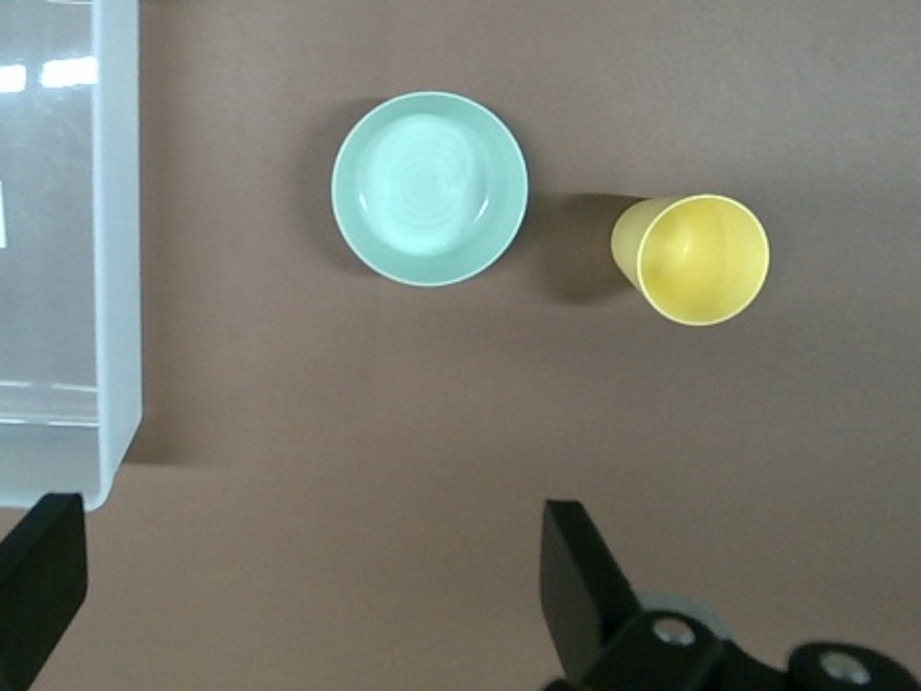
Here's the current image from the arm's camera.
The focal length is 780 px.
1. Which way, left or right, should the robot turn its wrist to bring the cup to the middle of the picture?
A: left
B: right
B: right
2. Which side of the cup is its far side from the gripper, right or left, as the camera sees it?
A: right
B: left
A: right
